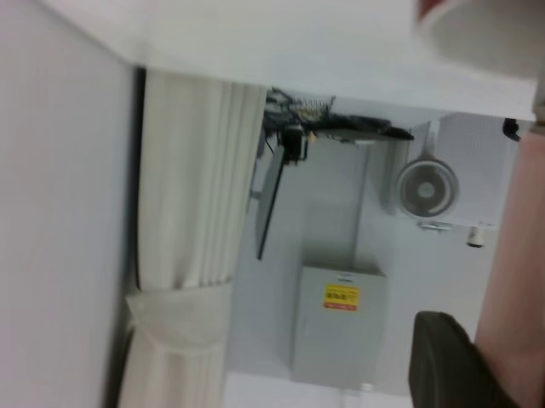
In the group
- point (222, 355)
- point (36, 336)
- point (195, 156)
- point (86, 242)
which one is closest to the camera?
point (36, 336)

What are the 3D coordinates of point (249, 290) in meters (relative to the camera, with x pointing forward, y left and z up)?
(3.437, 0.125, -0.545)

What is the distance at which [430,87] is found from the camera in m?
0.499

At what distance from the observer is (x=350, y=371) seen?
3416 mm

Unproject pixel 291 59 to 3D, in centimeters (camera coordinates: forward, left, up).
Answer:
(46.2, -2.1, 13.3)

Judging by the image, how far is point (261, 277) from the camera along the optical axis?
11.221 feet

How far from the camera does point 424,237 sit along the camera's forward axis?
129.73 inches

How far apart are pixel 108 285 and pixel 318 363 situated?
112.80 inches

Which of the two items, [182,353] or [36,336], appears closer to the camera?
[36,336]

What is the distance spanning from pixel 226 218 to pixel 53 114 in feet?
1.203

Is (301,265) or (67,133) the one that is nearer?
(67,133)

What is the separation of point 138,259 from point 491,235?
2.895 metres

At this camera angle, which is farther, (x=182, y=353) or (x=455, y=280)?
(x=455, y=280)

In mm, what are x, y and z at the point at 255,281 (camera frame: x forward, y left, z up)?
(3428, 85, -488)

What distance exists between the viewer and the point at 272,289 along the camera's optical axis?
342.1cm

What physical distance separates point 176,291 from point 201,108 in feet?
0.957

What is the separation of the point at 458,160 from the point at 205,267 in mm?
2552

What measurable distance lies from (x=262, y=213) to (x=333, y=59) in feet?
4.415

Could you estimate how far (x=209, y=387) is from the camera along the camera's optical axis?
878 mm

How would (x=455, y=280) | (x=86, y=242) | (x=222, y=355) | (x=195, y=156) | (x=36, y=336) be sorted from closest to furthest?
(x=36, y=336)
(x=86, y=242)
(x=195, y=156)
(x=222, y=355)
(x=455, y=280)

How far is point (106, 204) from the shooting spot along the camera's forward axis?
713 mm

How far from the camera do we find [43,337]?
1.894ft

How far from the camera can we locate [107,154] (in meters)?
0.692
